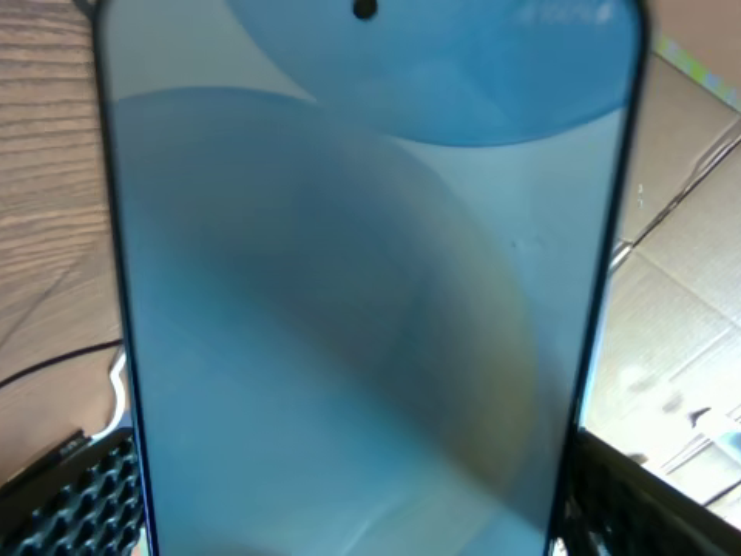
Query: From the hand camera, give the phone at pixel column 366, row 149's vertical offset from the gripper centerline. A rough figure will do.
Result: Should be 6 centimetres up.
